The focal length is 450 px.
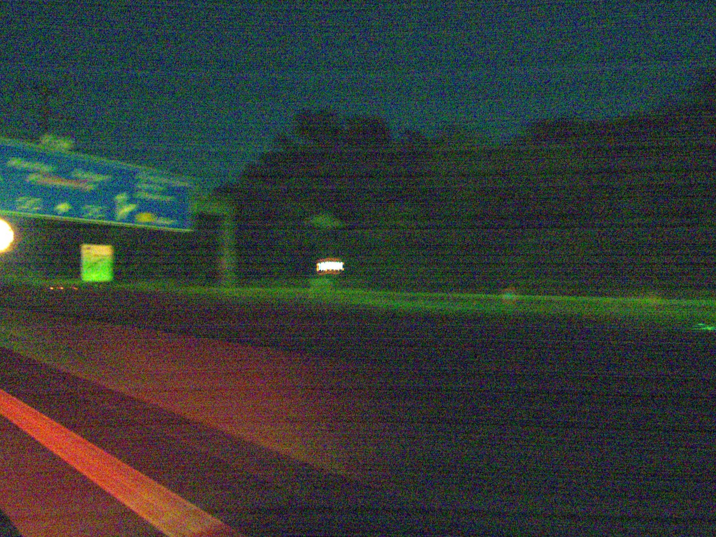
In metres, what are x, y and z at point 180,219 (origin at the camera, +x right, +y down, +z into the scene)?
(-14.12, -3.82, 34.46)

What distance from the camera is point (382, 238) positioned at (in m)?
29.7

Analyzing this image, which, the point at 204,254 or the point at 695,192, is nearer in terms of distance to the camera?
the point at 695,192

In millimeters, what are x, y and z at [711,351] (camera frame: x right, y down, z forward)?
(1841, 424, 2483)

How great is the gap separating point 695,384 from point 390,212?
29.5 metres

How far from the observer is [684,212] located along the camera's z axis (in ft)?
87.3

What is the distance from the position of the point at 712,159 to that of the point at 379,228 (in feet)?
72.3

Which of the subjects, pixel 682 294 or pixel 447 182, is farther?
pixel 447 182

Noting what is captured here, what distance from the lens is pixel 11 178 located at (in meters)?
25.5

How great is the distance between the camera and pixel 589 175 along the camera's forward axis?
92.5 feet

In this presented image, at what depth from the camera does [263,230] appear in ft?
141

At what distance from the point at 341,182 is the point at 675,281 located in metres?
27.6

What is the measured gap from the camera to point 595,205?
1347 inches

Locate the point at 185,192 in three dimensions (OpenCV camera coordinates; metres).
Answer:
(-13.84, -5.94, 34.93)

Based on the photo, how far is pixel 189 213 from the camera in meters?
35.1

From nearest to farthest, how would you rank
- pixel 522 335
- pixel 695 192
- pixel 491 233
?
pixel 522 335 < pixel 695 192 < pixel 491 233

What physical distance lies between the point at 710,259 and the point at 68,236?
8066 cm

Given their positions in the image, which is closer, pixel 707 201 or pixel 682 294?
pixel 682 294

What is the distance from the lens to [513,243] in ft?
88.7

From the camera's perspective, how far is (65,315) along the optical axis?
7344 mm

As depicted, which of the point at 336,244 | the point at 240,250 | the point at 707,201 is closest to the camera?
the point at 707,201

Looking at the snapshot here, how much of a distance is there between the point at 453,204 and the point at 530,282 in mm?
7069

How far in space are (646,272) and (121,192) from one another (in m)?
31.9
